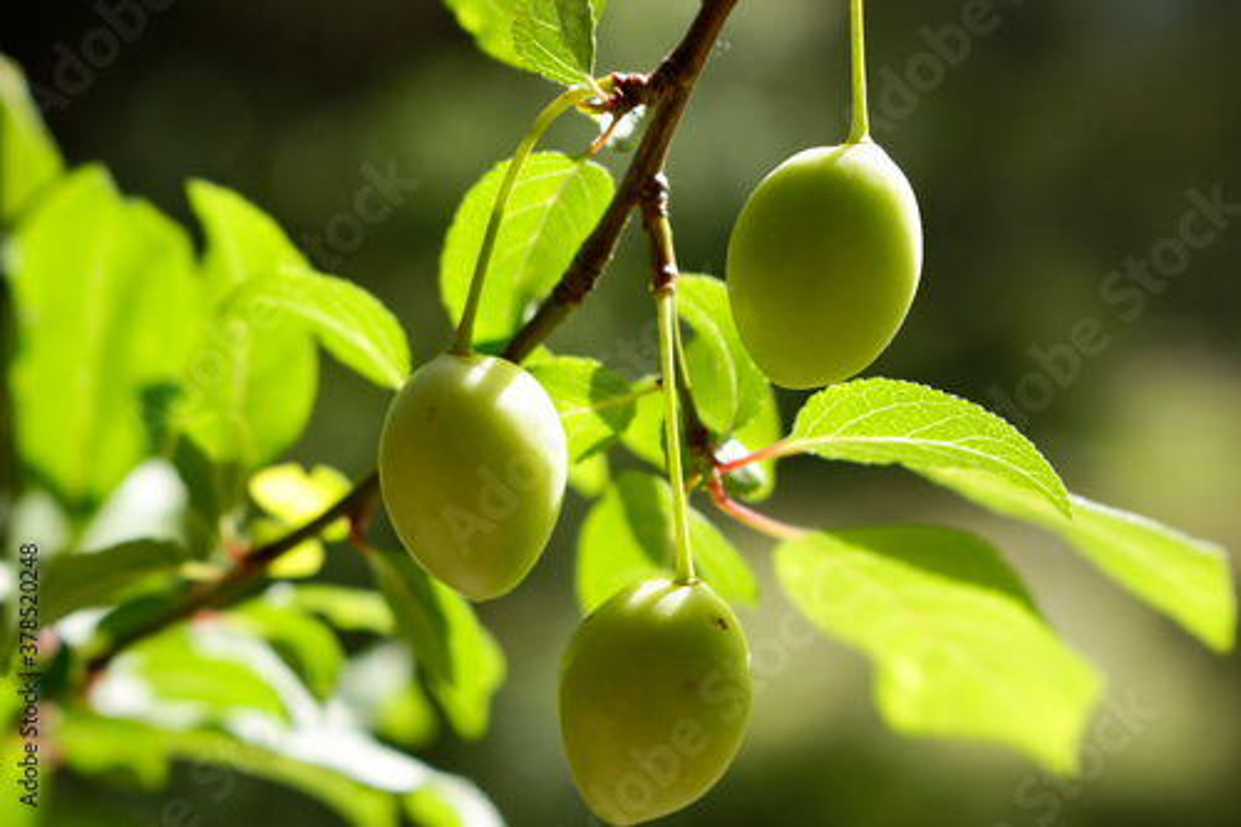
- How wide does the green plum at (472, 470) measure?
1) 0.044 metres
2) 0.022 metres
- 2) 0.022 metres
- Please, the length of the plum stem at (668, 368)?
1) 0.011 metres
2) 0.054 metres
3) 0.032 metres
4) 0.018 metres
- 2) 0.054 metres
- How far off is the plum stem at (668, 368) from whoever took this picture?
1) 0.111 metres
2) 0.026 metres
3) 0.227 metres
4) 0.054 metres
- 3) 0.227 metres
